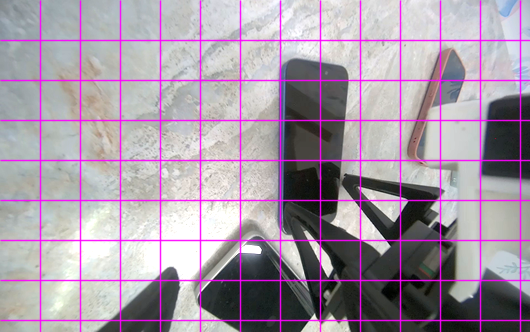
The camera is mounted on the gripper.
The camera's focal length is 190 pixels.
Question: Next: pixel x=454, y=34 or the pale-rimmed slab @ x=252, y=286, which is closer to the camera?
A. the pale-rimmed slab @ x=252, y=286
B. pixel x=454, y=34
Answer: A

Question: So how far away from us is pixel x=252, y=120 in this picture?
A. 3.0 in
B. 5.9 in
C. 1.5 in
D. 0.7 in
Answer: B

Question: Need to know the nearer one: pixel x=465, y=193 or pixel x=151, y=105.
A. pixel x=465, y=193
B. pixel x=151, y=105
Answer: A

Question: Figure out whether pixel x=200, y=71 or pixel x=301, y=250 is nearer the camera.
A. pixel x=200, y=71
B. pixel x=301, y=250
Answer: A

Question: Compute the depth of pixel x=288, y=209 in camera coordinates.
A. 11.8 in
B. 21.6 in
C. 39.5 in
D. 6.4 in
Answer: D

